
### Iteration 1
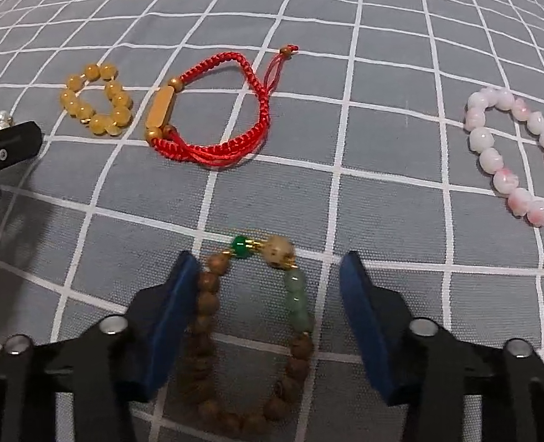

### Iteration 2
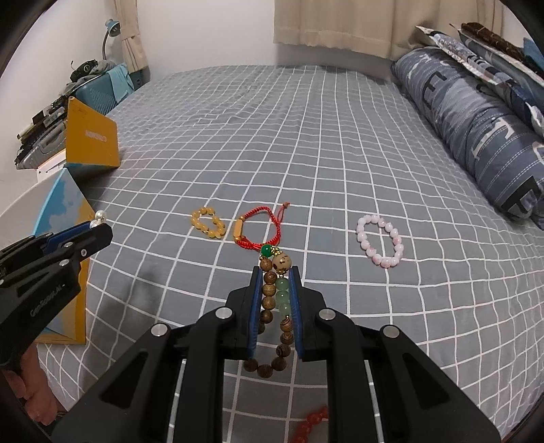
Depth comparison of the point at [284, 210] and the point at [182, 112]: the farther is the point at [182, 112].
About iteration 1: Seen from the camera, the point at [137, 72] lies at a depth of 16.7 cm.
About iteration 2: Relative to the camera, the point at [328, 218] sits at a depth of 27.4 cm.
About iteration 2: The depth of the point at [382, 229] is 26.1 cm.
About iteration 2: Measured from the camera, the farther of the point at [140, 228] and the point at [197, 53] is the point at [197, 53].
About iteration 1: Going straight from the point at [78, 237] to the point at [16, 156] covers 5.3 cm.
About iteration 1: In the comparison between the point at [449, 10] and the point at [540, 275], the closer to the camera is the point at [540, 275].
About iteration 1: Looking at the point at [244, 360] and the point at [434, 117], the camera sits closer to the point at [244, 360].
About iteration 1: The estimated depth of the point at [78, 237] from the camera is 12.7 cm.
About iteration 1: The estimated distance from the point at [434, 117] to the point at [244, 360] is 13.8 cm.
